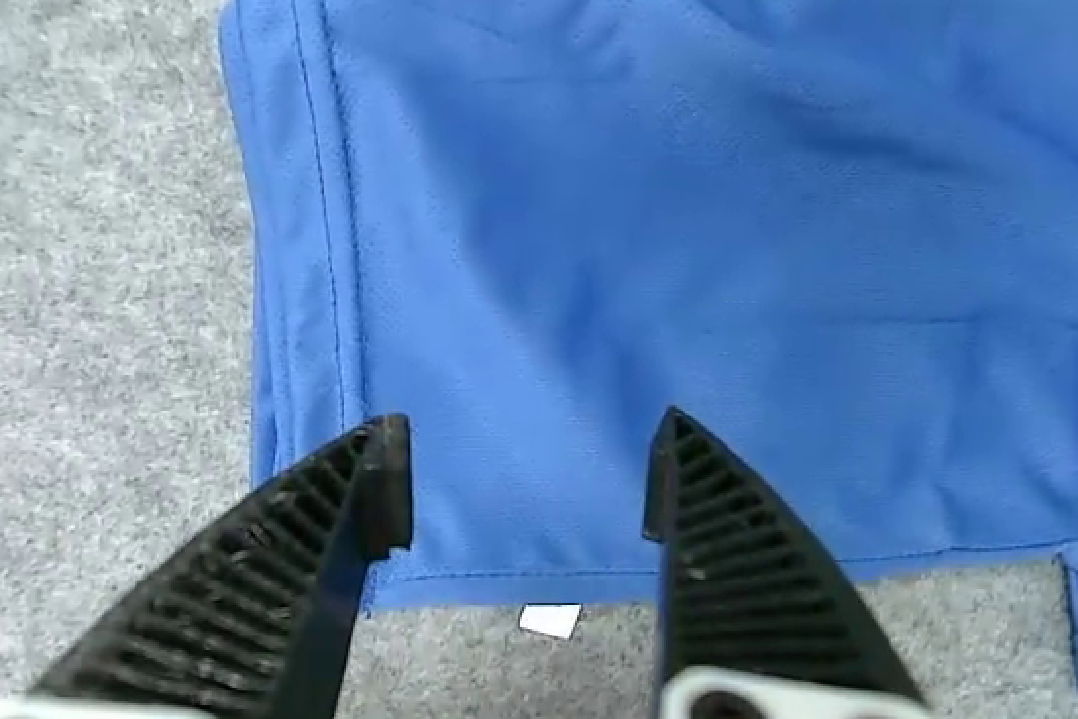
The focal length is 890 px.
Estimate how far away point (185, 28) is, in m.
0.20
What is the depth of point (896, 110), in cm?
21.0
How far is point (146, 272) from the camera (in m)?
0.20
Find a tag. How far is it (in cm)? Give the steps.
Location: (548, 621)
Edge pixels: (519, 622), (576, 622)
Apparent size = 576 − 519 = 57 px
True size ≈ 1.4 cm
Distance = focal length × true size ÷ apparent size = 890 × 1.4 ÷ 57 = 21.9 cm
